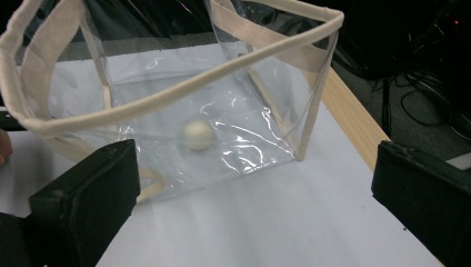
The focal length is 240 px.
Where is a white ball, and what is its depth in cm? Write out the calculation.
Position in the image: (198, 134)
Edge pixels: (186, 138), (213, 131)
Span in the image = sqrt((213 - 186)^2 + (138 - 131)^2) = 28 px
True span ≈ 4.0 cm
Distance = focal length * true span / span in the image = 240 * 4.0 / 28 = 34.3 cm
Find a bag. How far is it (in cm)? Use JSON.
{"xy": [210, 95], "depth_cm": 39.7}
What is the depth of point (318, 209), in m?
0.313
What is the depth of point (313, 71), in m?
0.241
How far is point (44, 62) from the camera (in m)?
0.204
